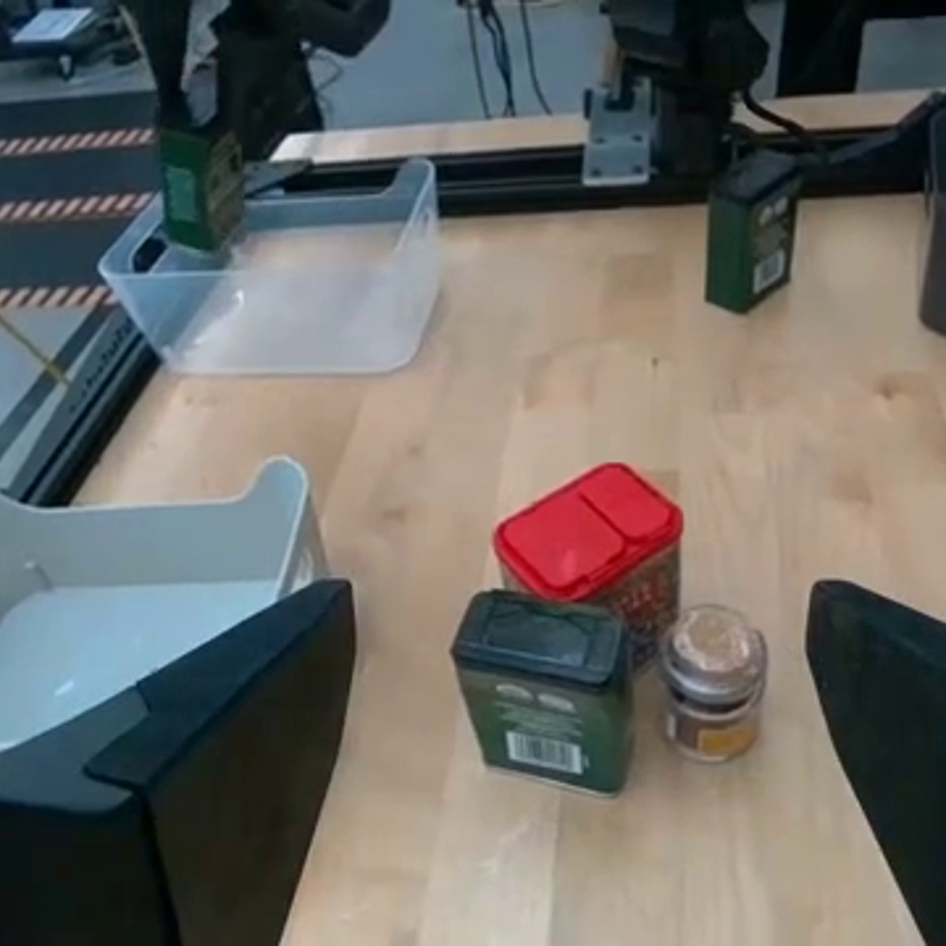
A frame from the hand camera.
Would a small move of the gripper to the camera's left take it farther from the round jar?
Answer:
yes
When packing items in order from the camera's right side to its left side, would the gripper be packed after the round jar?
Answer:
yes
